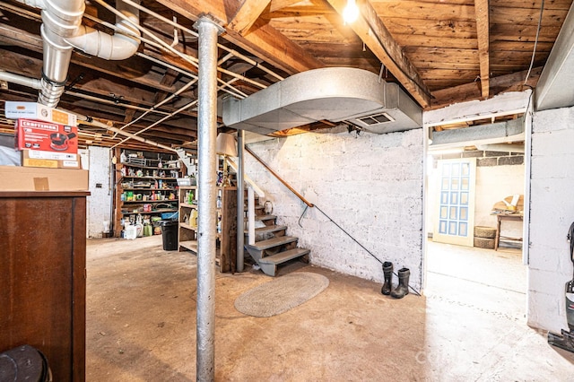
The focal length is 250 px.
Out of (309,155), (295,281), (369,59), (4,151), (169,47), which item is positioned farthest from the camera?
(309,155)

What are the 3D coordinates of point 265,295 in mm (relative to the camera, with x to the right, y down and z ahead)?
(-260, 1236, 2908)

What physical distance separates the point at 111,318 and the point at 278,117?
2.59 m

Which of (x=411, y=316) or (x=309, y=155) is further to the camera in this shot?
(x=309, y=155)

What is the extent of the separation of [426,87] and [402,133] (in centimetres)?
57

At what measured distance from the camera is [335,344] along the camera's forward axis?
6.59 ft

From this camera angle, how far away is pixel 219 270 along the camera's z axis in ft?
12.4

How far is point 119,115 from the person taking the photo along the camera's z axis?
3887 millimetres

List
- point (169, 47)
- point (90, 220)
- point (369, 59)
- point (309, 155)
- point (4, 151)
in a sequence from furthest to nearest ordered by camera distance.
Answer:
point (90, 220) > point (309, 155) > point (369, 59) > point (169, 47) > point (4, 151)

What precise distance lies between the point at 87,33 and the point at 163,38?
0.54 m

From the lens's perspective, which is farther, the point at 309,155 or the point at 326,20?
the point at 309,155

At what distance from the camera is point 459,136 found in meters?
3.79

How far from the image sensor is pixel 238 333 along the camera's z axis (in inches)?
84.8

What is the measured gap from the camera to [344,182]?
3713 millimetres

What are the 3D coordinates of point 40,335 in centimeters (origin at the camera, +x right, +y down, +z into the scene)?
(-112, 66, 112)

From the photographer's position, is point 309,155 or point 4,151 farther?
point 309,155

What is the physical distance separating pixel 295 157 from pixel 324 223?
50.5 inches

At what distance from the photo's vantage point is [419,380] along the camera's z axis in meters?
1.65

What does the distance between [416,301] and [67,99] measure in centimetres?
499

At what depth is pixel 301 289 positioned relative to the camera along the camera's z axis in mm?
3090

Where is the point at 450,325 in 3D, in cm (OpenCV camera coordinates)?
(156, 128, 235)

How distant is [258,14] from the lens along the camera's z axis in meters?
1.44

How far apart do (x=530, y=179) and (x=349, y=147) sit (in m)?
2.00
